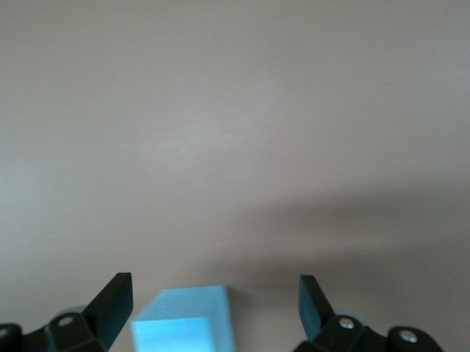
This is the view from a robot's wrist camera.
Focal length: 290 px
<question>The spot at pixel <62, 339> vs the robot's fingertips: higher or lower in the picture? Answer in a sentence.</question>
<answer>The spot at pixel <62, 339> is lower in the picture.</answer>
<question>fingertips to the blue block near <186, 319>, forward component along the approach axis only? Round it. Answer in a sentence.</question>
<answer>The forward distance from the fingertips along the approach axis to the blue block near <186, 319> is 4 cm.</answer>
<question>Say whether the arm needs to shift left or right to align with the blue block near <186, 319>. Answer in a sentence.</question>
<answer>For alignment with the blue block near <186, 319>, the direction of travel is left.</answer>
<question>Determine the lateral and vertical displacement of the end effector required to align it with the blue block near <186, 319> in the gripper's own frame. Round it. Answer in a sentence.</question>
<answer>In the gripper's frame, pointing the fingers straight at the blue block near <186, 319> calls for a shift of 3 cm left and 5 cm down.</answer>
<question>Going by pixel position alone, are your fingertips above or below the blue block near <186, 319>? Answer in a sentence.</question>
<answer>The fingertips appear above the blue block near <186, 319> in the 2D image.</answer>
